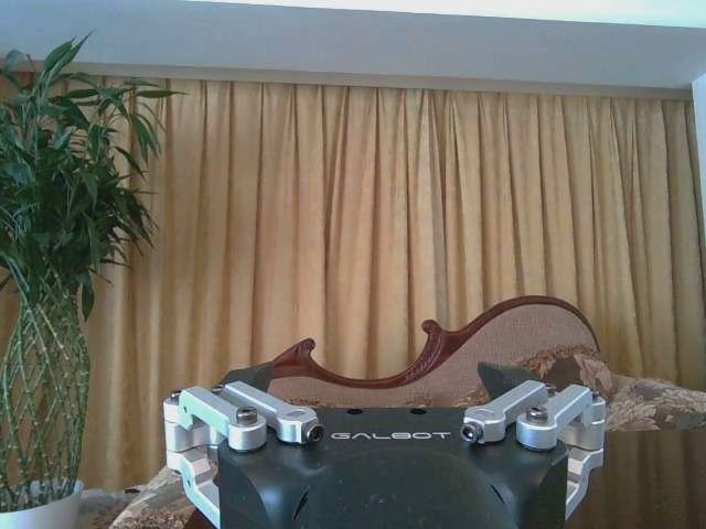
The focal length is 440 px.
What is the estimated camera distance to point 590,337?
201.1 cm

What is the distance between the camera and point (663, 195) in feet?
9.024

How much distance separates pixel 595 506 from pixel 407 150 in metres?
2.311

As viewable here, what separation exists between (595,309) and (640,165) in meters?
0.995

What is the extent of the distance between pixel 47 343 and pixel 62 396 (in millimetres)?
214

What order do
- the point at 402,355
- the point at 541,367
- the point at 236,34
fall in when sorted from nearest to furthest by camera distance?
the point at 541,367, the point at 236,34, the point at 402,355

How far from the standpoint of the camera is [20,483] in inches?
63.66

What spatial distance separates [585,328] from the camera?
79.51 inches

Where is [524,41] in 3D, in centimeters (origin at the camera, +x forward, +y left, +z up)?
(202.5, -79.4, 107.3)

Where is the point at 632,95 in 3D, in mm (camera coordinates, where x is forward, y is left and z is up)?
(2784, -1790, 1128)

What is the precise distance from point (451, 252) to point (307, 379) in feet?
4.004

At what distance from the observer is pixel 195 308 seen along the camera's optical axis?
241.1 cm

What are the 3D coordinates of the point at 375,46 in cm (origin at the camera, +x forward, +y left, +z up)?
(208.7, -9.9, 107.7)

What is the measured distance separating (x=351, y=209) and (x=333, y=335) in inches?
28.98

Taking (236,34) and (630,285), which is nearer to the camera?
(236,34)

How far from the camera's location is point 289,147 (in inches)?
100.25

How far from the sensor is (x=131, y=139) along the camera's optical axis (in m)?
2.430

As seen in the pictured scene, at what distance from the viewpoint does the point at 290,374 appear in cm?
188.2

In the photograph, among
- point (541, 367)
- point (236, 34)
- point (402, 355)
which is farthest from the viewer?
point (402, 355)

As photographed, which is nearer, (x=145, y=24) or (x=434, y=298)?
(x=145, y=24)

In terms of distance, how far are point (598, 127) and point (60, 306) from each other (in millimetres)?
3127

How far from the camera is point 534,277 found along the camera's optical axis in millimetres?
2642

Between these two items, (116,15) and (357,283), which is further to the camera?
(357,283)
